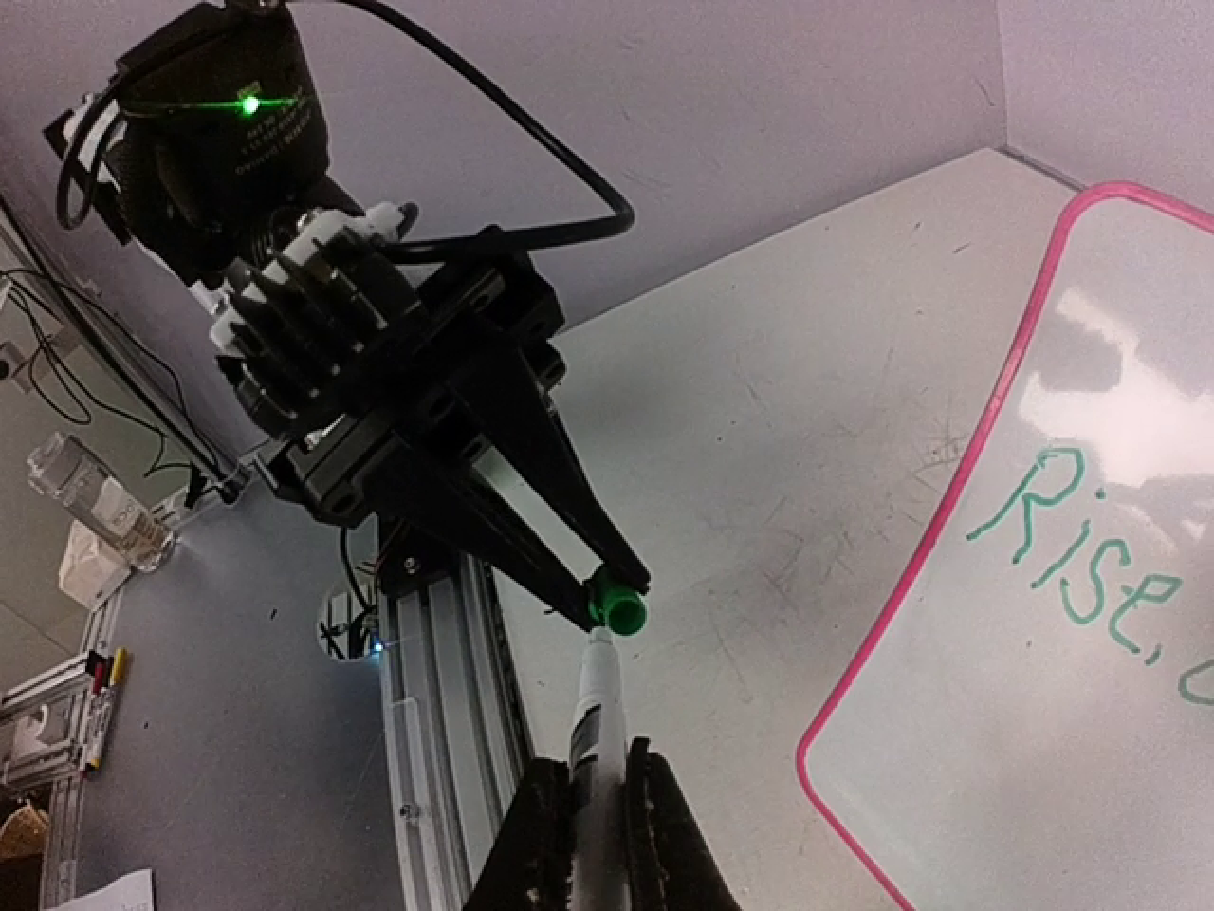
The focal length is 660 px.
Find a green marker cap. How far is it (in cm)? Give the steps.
Location: (617, 606)
Endpoints: (588, 584), (642, 625)
Size in pixels = √((642 − 588)² + (625 − 584)²) = 68 px
Physical size ≈ 1.9 cm
Depth = focal length × physical size / size in pixels = 660 × 1.9 / 68 = 18.4 cm
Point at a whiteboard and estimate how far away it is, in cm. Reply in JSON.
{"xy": [1010, 748], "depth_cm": 18.7}
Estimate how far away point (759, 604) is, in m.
0.40
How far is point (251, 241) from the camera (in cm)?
17.8
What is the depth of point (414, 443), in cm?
16.8
